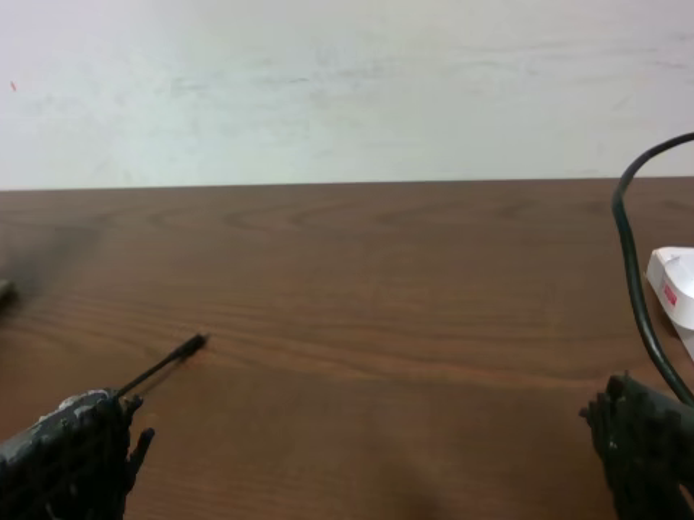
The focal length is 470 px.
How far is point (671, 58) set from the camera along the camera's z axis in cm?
48.2

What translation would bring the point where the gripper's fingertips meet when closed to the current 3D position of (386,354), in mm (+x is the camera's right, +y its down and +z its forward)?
(29, 35, 251)

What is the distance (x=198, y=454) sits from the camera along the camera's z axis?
29.5 centimetres

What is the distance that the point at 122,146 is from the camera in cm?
68.1

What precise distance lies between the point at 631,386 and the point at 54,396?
1.305ft

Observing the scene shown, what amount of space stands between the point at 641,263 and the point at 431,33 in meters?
0.32

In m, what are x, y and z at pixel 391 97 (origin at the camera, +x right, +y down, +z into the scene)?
(0.053, -0.196, 0.564)

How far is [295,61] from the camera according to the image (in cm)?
56.5

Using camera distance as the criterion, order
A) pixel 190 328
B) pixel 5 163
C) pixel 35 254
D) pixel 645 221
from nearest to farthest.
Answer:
pixel 190 328 → pixel 645 221 → pixel 35 254 → pixel 5 163

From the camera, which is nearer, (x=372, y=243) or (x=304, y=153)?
(x=372, y=243)

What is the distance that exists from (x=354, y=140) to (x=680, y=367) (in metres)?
0.43

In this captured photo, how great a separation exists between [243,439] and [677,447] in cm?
27.0

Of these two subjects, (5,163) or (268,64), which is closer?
(268,64)

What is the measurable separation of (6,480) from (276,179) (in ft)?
2.00

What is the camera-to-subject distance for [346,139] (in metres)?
0.60

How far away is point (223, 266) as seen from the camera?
48.7 centimetres

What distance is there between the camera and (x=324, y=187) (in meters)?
0.62

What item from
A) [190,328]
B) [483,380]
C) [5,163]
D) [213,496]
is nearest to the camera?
[213,496]

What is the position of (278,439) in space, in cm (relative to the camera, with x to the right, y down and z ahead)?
(-4.3, 11.3, 29.5)

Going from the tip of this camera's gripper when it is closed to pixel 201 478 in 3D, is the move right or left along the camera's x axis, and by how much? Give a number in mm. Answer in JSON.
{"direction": "left", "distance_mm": 87}

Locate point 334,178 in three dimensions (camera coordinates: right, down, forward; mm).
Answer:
(-17, -110, 634)

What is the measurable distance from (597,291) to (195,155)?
53.4cm

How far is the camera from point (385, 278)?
1.406 ft

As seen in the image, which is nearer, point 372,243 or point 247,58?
point 372,243

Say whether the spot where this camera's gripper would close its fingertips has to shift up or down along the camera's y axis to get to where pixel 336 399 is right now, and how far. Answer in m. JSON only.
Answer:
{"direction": "down", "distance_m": 0.060}

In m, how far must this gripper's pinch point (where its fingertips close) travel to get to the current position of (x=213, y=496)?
0.22

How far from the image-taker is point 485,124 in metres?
0.56
